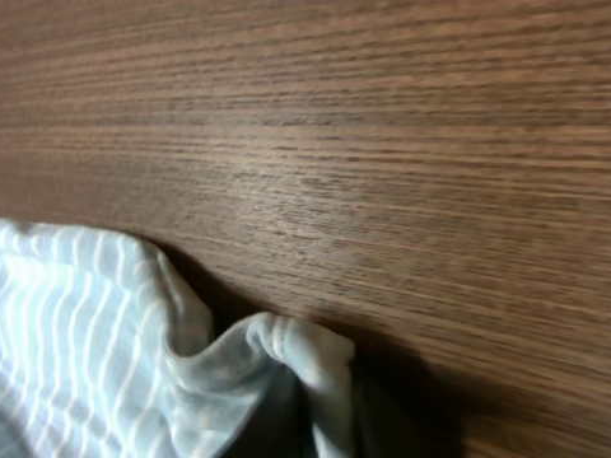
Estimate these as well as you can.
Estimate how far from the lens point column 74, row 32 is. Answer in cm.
15.7 cm

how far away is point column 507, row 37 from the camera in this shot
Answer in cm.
8.2 cm

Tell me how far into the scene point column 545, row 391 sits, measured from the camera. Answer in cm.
7.8 cm

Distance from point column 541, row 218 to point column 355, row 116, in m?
0.048 m

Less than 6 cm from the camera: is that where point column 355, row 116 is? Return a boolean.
False

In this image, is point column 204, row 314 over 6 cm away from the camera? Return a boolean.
True

